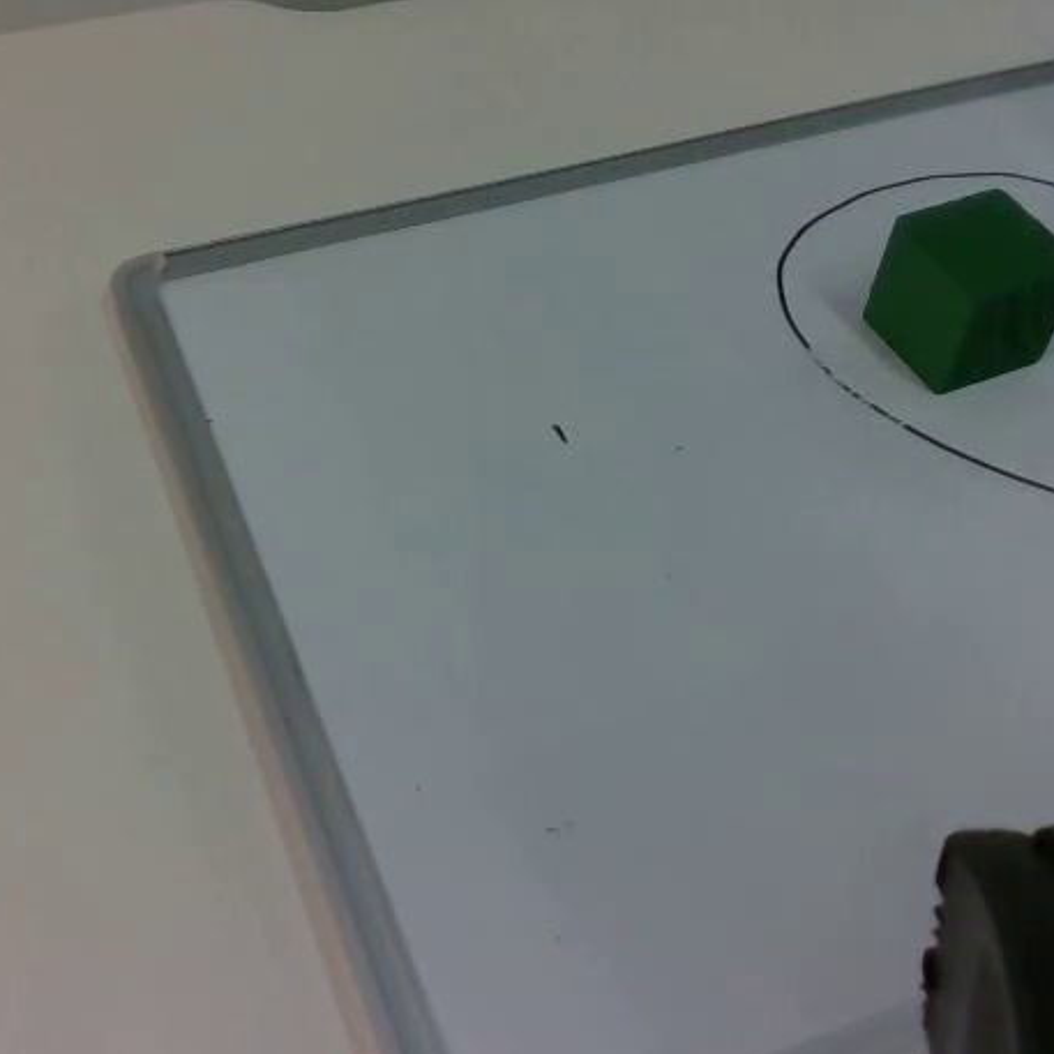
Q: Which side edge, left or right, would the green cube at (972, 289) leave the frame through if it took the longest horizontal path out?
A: Left
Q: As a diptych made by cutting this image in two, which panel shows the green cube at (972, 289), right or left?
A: Right
